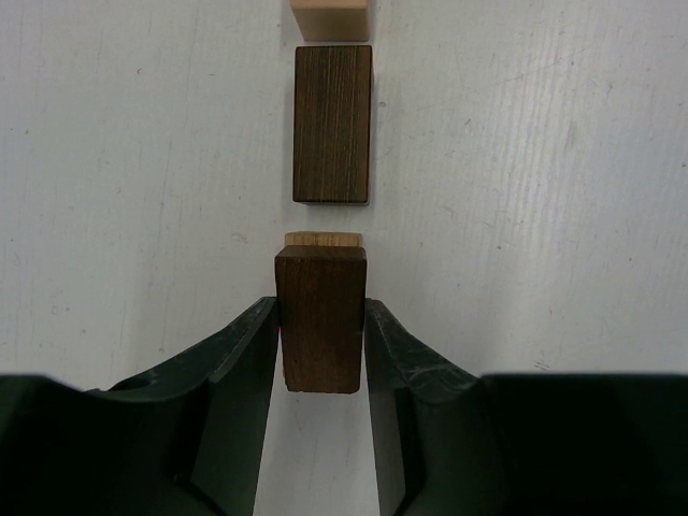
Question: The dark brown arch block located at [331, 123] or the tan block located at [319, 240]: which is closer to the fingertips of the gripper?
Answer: The tan block.

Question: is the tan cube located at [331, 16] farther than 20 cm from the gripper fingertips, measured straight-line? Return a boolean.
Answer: False

